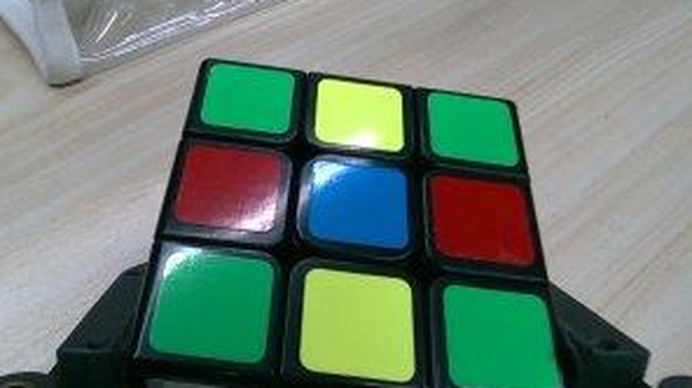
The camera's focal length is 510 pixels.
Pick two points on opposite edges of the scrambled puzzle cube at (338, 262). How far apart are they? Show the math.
Real span ≈ 5.6 cm
Edge pixels: (150, 262), (543, 262)
Span in the image = 543 − 150 = 393 px
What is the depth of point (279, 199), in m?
0.077
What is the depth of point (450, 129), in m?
0.085
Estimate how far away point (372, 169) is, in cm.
8.0
